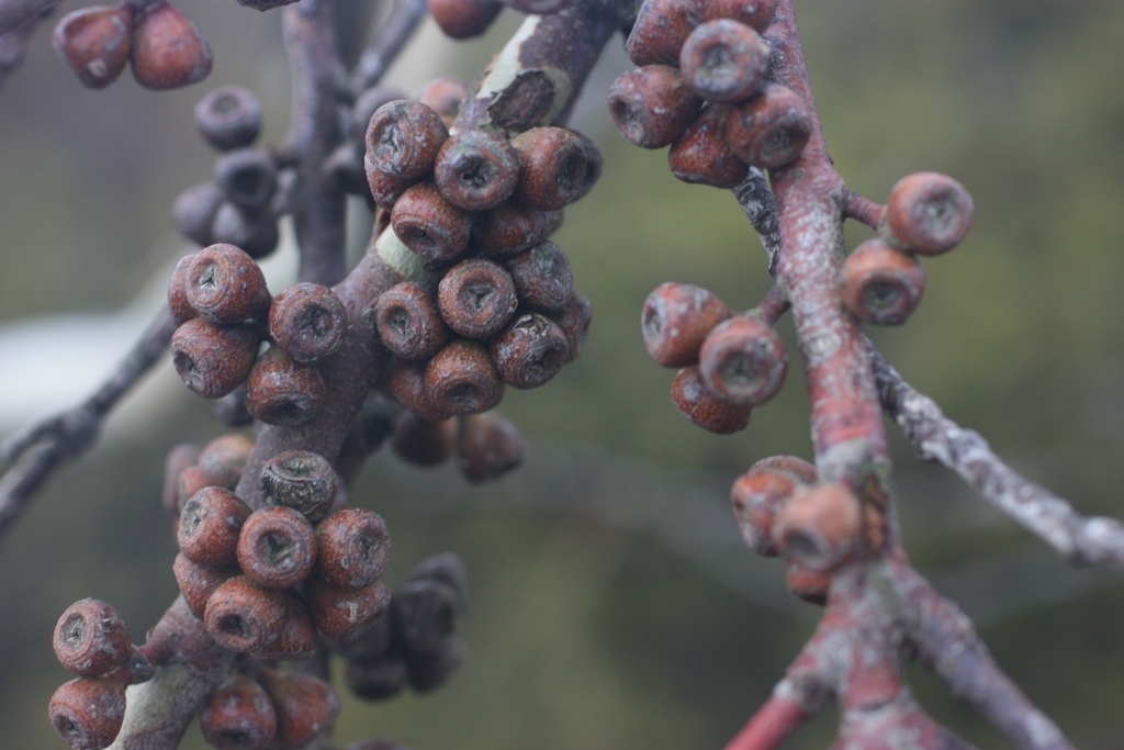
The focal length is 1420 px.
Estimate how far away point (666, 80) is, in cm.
13.2
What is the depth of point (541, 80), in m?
0.149
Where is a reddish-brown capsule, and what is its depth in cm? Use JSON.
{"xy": [652, 105], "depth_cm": 13.2}
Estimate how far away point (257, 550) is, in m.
0.132
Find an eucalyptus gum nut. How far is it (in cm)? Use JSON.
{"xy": [723, 60], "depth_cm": 12.4}
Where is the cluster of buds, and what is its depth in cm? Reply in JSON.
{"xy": [474, 258], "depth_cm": 14.1}
